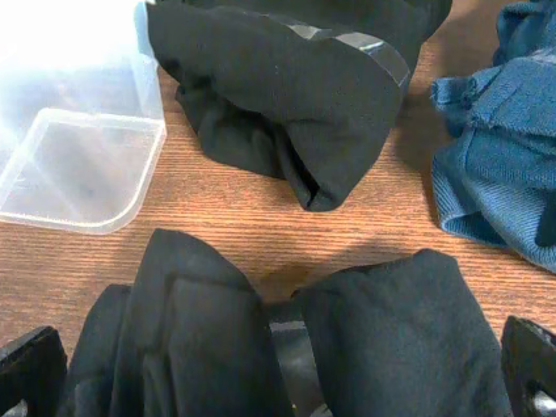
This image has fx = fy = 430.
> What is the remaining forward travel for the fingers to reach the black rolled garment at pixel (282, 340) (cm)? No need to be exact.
6
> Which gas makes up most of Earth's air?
Nitrogen
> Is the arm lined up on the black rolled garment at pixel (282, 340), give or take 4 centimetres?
No
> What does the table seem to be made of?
The table seems to be made of wood.
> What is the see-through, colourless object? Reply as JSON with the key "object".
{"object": "plastic container"}
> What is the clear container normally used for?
Holding or storing things
